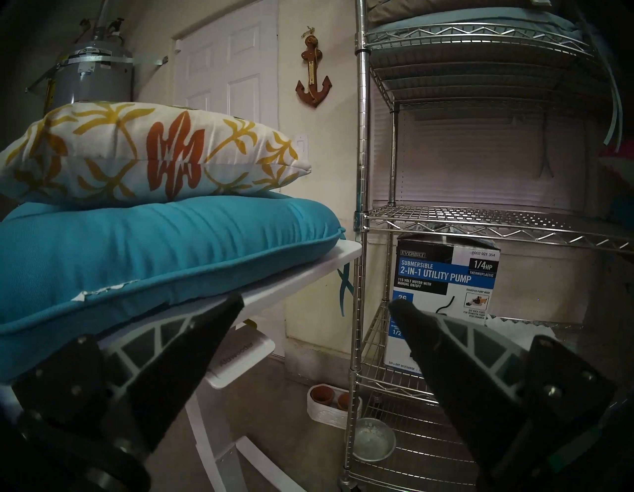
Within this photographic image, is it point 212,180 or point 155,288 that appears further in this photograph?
point 212,180

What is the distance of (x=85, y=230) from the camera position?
13.2 cm

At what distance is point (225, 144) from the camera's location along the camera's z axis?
239mm

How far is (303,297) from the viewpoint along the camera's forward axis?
3.909ft

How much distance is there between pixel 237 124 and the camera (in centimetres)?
24.9

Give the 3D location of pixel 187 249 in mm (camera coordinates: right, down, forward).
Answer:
(-97, 4, 176)

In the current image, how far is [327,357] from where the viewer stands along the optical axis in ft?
3.833

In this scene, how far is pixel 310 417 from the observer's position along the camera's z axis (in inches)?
40.72

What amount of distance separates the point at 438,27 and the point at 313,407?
133.4cm

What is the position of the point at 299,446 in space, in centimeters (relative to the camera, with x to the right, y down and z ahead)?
(-6.7, 82.9, 88.4)

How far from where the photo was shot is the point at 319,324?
118.4 centimetres

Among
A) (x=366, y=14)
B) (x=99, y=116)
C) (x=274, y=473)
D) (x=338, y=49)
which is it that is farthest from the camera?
(x=338, y=49)

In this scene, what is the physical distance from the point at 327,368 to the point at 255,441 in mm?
466

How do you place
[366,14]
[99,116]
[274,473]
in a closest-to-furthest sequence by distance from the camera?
[99,116] < [366,14] < [274,473]

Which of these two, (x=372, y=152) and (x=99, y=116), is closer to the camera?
(x=99, y=116)

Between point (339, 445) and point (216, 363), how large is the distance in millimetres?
979

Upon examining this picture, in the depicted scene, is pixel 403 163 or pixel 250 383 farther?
pixel 250 383

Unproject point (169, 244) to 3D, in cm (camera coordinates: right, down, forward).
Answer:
(-10.7, 0.0, 16.8)

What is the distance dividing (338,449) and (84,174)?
3.823 ft

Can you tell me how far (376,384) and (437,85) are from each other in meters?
0.812

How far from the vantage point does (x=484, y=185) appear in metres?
0.850

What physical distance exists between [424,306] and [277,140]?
0.446m

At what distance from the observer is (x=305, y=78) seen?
0.986 m
